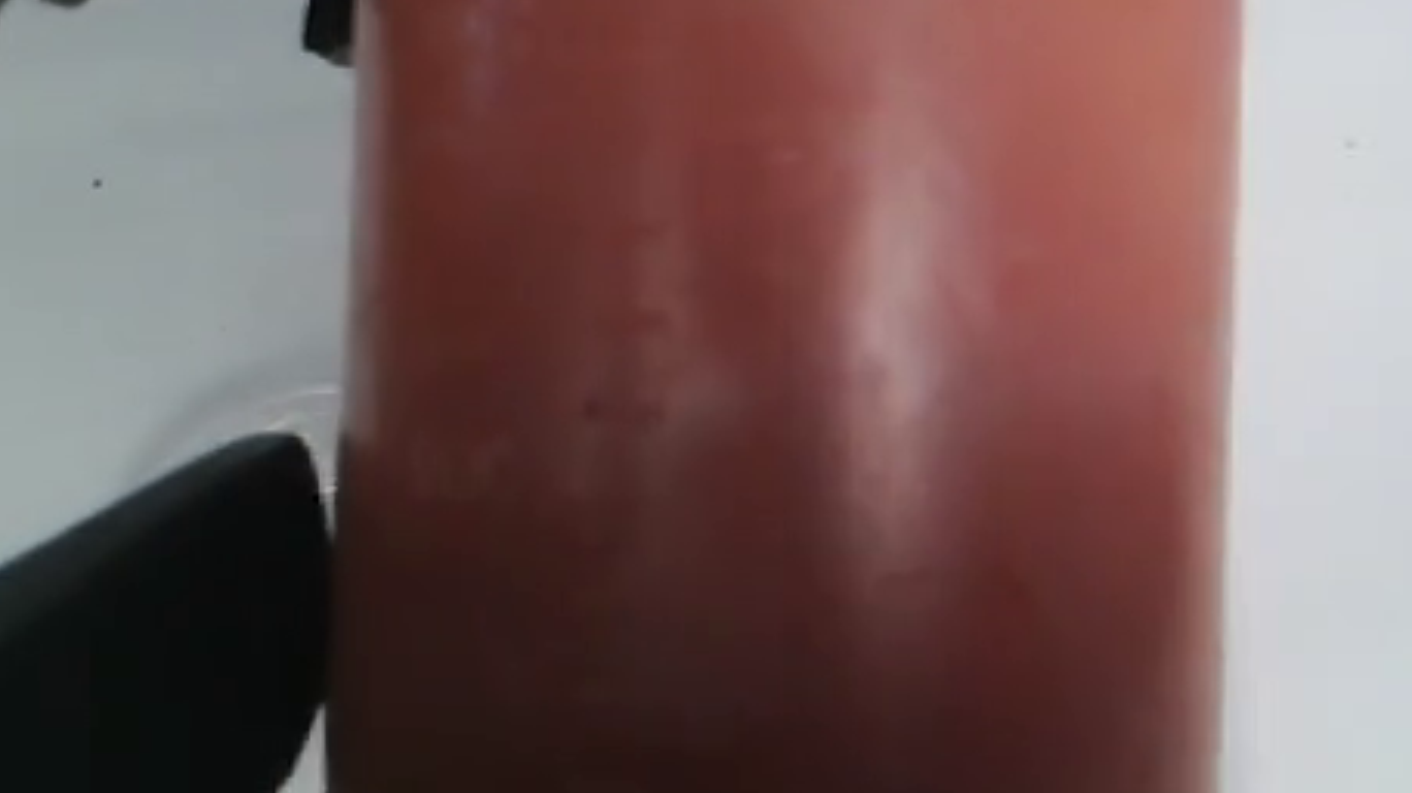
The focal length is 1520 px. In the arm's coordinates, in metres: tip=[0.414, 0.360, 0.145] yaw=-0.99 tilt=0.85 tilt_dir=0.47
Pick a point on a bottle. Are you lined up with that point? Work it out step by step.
Bottle: at (797, 382)
Spot straight below the gripper: (949, 624)
Offset right in the image ≈ -0.015 m
Offset up in the image ≈ 0.003 m
Image right, in the arm's axes = (cos(yaw), sin(yaw)) = (cos(-0.99), sin(-0.99)) = (0.549, -0.836)
Image up, in the arm's axes = (-sin(yaw), cos(yaw)) = (0.836, 0.549)
Move = offset right × image right + offset up × image up = -0.015 × (0.549, -0.836) + 0.003 × (0.836, 0.549) = (-0.006, 0.014) m
New position = tip + move = (0.414, 0.360) + (-0.006, 0.014) = (0.408, 0.374) m
Distance to move = √((-0.006)² + 0.014²) = 0.015 m
Lined up (within 0.02 m)? 0.015 < 0.02, so yes
